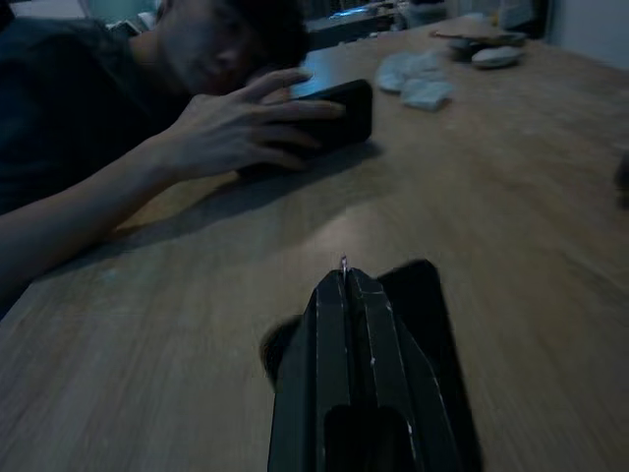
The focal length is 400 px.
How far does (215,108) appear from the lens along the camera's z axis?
37.0 cm

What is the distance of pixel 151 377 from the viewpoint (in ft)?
0.769

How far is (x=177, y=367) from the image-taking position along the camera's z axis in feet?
0.772

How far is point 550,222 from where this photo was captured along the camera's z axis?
0.263 meters

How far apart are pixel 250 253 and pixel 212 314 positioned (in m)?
0.063

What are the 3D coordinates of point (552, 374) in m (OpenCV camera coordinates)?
(0.109, 0.062, 0.181)

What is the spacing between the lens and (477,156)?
0.354m

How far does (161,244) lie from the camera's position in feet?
1.171

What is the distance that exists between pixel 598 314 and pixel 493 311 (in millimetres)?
49

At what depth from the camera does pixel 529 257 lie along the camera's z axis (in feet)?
0.796

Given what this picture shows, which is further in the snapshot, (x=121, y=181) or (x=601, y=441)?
(x=121, y=181)

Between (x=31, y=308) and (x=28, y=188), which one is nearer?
(x=31, y=308)

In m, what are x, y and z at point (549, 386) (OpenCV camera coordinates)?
(0.105, 0.067, 0.176)

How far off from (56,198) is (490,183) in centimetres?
38.1

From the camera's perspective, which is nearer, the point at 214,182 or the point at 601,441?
the point at 601,441

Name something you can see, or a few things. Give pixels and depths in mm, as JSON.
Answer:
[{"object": "dark phone", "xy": [330, 117], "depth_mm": 385}]

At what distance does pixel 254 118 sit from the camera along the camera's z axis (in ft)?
1.198

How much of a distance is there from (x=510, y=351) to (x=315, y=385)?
0.162m
